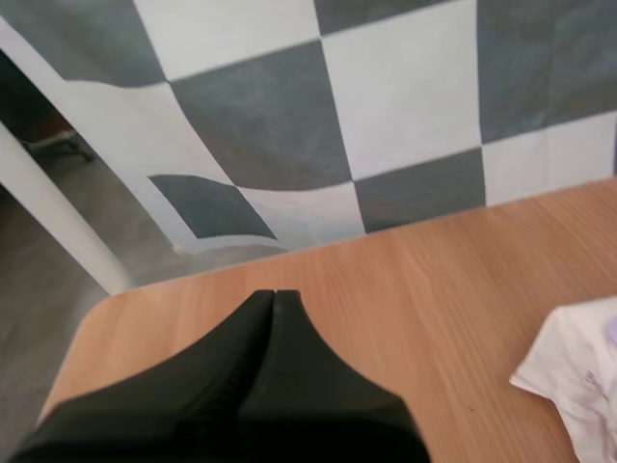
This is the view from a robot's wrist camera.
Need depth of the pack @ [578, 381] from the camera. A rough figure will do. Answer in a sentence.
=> The distance from the camera to the pack @ [578, 381] is 27 cm.
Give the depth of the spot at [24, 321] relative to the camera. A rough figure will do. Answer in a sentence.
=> Looking through the camera, the spot at [24, 321] is about 148 cm away.
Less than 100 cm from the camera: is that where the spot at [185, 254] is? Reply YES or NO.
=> YES
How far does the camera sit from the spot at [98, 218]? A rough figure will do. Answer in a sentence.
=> The spot at [98, 218] has a depth from the camera of 188 cm.
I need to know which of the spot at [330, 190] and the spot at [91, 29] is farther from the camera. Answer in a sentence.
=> In this photo, of the spot at [330, 190] and the spot at [91, 29], the more distant one is the spot at [330, 190].
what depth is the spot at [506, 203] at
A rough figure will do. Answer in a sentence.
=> The spot at [506, 203] has a depth from the camera of 46 cm.
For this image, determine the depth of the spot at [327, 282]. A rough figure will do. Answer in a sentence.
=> From the viewpoint of this photo, the spot at [327, 282] is 44 cm away.
